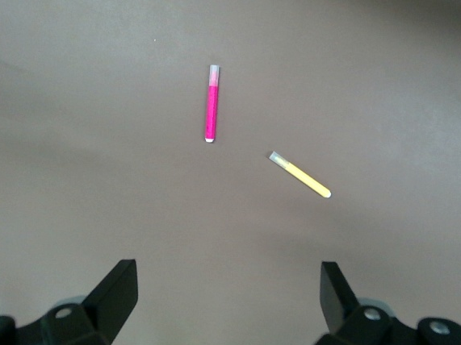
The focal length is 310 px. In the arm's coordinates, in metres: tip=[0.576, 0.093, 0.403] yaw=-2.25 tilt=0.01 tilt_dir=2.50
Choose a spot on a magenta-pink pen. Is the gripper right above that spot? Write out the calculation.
Magenta-pink pen: at (214, 69)
Going straight down, the gripper lands at: (244, 159)
Error right in the picture: about -0.050 m
Error up in the picture: about 0.159 m
Picture right, in the arm's axes = (cos(yaw), sin(yaw)) = (cos(-2.25), sin(-2.25)) = (-0.628, -0.778)
Picture up, in the arm's axes = (-sin(yaw), cos(yaw)) = (0.778, -0.628)
Move = error right * picture right + error up * picture up = -0.050 * (-0.628, -0.778) + 0.159 * (0.778, -0.628) = (0.155, -0.061) m
Goal = tip + move = (0.576, 0.093) + (0.155, -0.061) = (0.731, 0.032) m
Distance to move = sqrt(0.155^2 + (-0.061)^2) = 0.167 m
Lined up (within 0.02 m)? 0.167 >= 0.02, so no
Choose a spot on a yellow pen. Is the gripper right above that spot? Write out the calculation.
Yellow pen: at (287, 166)
Going straight down, the gripper lands at: (244, 159)
Error right in the picture: about 0.078 m
Error up in the picture: about -0.012 m
Picture right, in the arm's axes = (cos(yaw), sin(yaw)) = (cos(-2.25), sin(-2.25)) = (-0.628, -0.778)
Picture up, in the arm's axes = (-sin(yaw), cos(yaw)) = (0.778, -0.628)
Move = error right * picture right + error up * picture up = 0.078 * (-0.628, -0.778) + (-0.012) * (0.778, -0.628) = (-0.058, -0.053) m
Goal = tip + move = (0.576, 0.093) + (-0.058, -0.053) = (0.518, 0.040) m
Distance to move = sqrt((-0.058)^2 + (-0.053)^2) = 0.079 m
Lined up (within 0.02 m)? 0.079 >= 0.02, so no
